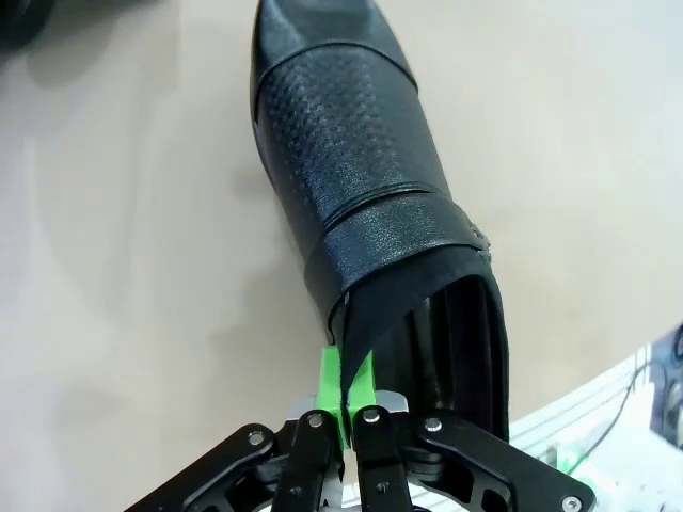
Say the depth of the surface at (163, 142). -> about 0.213 m
What's the range from the camera to the surface at (444, 98)? -> about 0.244 m
Would the shoe at (358, 181) be more than 0.3 m from the camera in this shot? Yes or no? -> no
What's the distance from my viewpoint to the surface at (268, 323)? -> about 0.241 m
What's the distance to the surface at (120, 166) from the camera position? -> about 0.210 m
Depth-wise, the surface at (303, 380) or the surface at (356, 22): which comes first? -> the surface at (356, 22)
